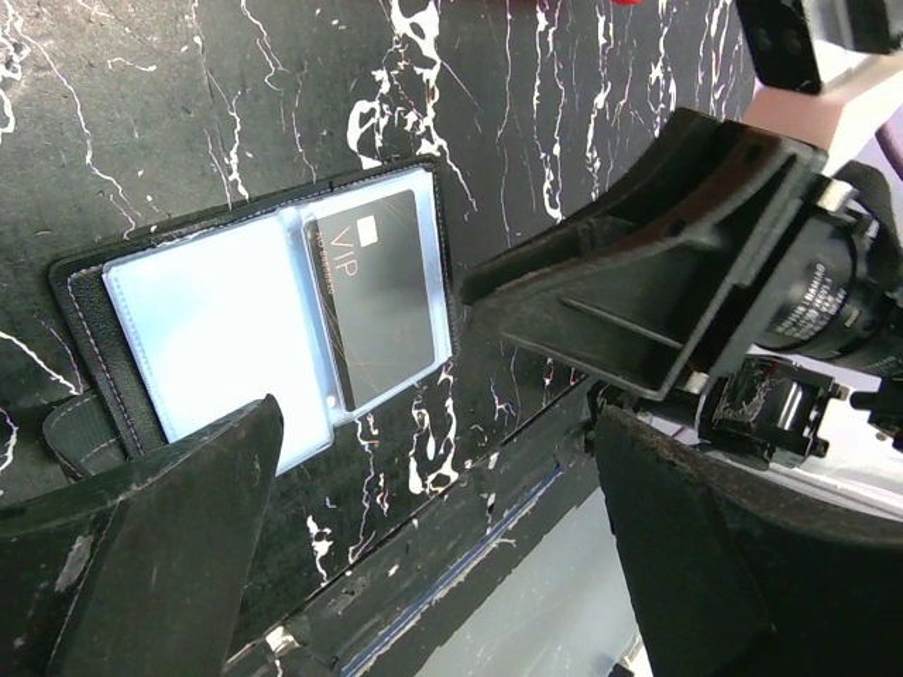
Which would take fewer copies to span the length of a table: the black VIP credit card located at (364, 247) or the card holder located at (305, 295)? the card holder
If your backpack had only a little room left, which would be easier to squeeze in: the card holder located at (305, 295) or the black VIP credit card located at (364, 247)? the black VIP credit card
